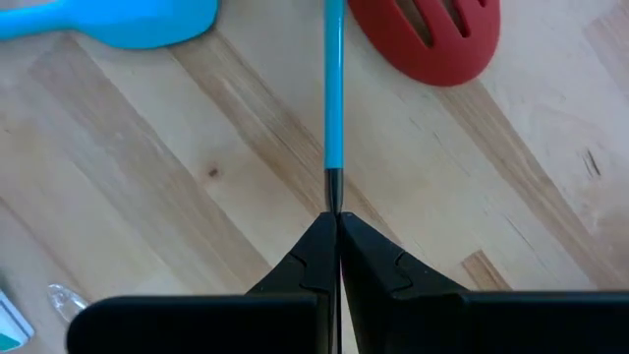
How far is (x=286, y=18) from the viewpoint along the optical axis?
0.14 metres

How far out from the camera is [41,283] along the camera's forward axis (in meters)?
0.17

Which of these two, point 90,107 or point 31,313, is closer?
point 90,107

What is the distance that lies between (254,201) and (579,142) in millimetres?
151

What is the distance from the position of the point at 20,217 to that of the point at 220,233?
0.11 m

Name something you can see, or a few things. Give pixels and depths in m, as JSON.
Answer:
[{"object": "thin blue rod", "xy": [334, 88], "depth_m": 0.114}]

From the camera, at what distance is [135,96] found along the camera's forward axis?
150 millimetres

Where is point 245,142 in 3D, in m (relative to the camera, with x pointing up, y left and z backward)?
(0.015, 0.032, -0.151)

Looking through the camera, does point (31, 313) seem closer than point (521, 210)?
No

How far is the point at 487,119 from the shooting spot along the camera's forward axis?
0.14m

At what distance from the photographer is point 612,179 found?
0.470 feet

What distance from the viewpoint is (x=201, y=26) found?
5.48 inches

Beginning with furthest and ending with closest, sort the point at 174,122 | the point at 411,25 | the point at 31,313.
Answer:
the point at 31,313 > the point at 174,122 > the point at 411,25

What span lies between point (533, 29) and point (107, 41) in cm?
18.6

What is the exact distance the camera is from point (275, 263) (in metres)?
0.16

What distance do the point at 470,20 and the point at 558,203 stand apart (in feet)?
0.30

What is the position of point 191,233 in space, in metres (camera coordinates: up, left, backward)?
(-0.030, 0.062, -0.161)

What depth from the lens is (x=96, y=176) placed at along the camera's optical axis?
0.521 feet
